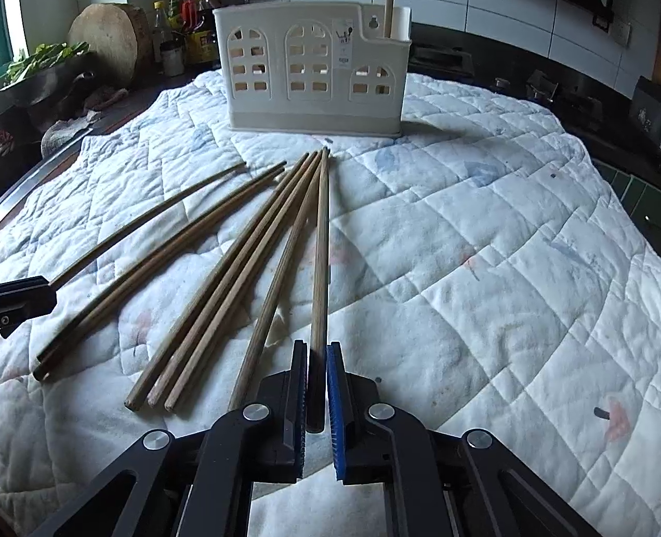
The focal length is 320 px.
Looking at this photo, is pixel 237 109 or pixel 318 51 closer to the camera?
pixel 318 51

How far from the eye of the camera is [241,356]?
0.143 meters

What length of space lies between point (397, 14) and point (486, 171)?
18.8 cm

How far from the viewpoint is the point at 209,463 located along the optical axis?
0.184 ft

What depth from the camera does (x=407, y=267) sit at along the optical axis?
0.608 ft

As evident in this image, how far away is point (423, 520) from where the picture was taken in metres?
0.043

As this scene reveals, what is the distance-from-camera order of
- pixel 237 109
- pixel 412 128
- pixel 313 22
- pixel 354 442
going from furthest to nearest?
1. pixel 412 128
2. pixel 237 109
3. pixel 313 22
4. pixel 354 442

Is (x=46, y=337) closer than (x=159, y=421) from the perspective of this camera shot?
No

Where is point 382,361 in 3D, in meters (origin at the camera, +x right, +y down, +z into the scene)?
(0.025, 0.043, 0.144)

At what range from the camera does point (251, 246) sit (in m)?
0.187

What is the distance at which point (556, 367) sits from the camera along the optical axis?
0.138 meters

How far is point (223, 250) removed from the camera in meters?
0.192

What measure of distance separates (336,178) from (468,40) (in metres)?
1.007

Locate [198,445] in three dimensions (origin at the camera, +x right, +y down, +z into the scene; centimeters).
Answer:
(-3.3, 4.6, 6.8)

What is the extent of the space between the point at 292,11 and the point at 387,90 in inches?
4.70

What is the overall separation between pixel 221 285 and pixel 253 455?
0.112m

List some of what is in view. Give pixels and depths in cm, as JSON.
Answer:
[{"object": "lighter chopstick", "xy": [321, 255], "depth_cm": 17.4}]

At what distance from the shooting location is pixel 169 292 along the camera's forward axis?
0.547ft
